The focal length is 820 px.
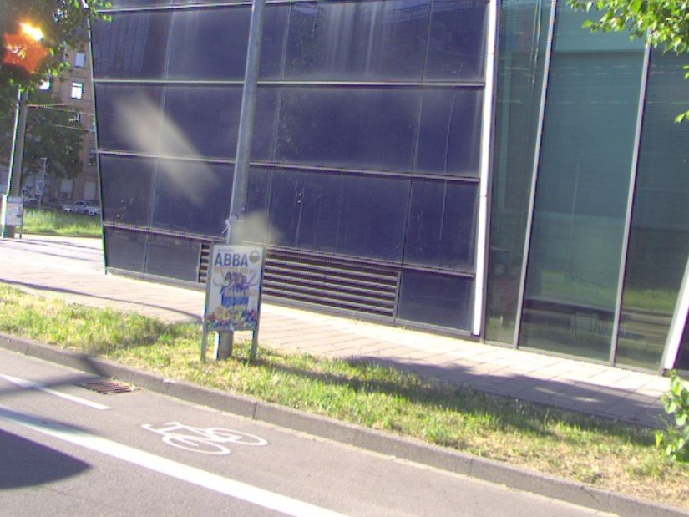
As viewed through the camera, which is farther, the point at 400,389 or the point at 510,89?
the point at 510,89

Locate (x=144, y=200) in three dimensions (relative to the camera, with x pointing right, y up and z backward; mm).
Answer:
(-3792, 1064, -15558)

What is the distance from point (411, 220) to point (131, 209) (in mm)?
5994

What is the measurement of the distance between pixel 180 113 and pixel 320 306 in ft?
15.0

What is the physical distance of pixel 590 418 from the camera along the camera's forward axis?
26.2 ft

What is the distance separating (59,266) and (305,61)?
6973 millimetres

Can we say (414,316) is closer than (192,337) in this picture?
No

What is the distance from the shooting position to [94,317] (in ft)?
35.1

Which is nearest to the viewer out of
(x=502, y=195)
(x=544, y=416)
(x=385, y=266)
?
(x=544, y=416)

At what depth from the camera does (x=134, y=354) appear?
8600 mm

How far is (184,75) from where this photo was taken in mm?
15171

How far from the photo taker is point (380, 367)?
356 inches

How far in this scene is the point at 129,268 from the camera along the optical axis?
51.6 feet

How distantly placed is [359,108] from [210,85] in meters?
3.20

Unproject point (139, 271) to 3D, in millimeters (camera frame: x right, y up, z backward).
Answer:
(-3875, -245, -15616)

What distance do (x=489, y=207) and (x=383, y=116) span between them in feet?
7.47

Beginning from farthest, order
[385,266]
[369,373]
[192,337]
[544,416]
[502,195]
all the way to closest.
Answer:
[385,266] > [502,195] > [192,337] > [369,373] > [544,416]

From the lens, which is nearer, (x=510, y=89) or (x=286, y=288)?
(x=510, y=89)

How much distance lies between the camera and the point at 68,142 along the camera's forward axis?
7503cm

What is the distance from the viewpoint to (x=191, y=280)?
14911mm

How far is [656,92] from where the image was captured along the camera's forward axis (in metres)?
10.8

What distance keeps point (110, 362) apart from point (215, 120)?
7273 mm

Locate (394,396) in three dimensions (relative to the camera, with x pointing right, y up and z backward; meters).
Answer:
(0.48, -1.28, -7.98)
